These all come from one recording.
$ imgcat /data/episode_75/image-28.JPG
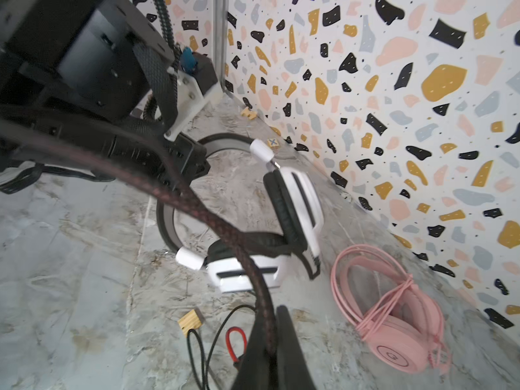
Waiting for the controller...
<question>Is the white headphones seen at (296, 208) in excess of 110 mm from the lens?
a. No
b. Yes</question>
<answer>b</answer>
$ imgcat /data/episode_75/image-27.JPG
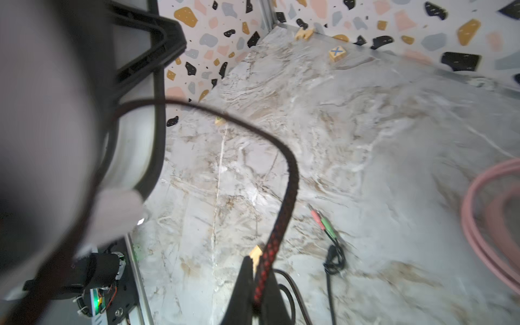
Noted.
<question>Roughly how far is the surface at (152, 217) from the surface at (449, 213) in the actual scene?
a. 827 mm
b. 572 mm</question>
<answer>b</answer>
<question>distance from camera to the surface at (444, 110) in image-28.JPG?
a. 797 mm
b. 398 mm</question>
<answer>b</answer>
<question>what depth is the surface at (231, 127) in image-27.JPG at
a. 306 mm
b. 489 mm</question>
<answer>b</answer>
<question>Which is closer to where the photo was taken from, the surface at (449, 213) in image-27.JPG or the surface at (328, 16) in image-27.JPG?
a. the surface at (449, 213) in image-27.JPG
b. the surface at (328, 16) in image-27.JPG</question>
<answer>a</answer>
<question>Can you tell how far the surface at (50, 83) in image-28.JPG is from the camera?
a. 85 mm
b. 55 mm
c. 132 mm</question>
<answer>c</answer>
